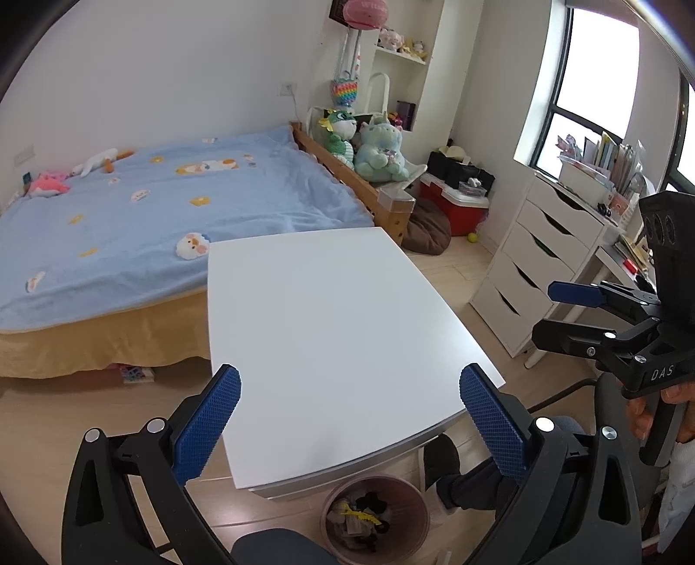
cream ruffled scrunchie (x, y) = not found
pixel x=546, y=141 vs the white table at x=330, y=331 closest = the white table at x=330, y=331
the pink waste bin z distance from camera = 46.3 cm
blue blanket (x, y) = x=143, y=226
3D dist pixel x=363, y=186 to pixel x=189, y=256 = 46.6 cm
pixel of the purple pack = purple pack not visible
